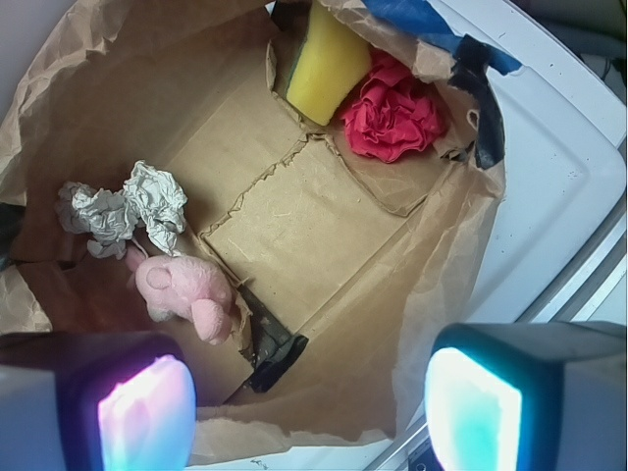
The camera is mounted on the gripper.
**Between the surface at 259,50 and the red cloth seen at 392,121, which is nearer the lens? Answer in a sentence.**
Between the red cloth seen at 392,121 and the surface at 259,50, the lens is nearest to the red cloth seen at 392,121.

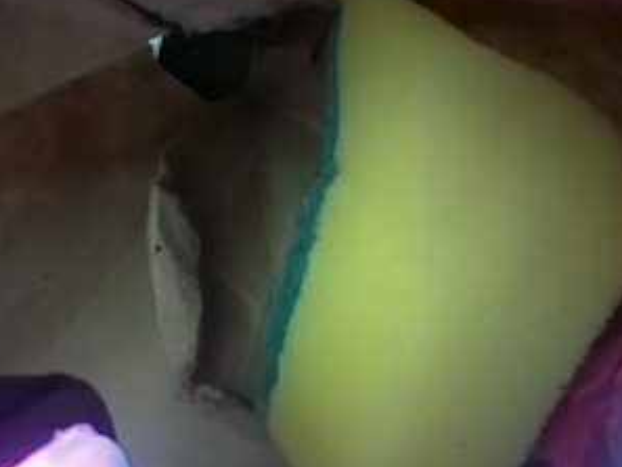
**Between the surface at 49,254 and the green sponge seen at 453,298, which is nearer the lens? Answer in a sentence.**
Between the green sponge seen at 453,298 and the surface at 49,254, the lens is nearest to the green sponge seen at 453,298.

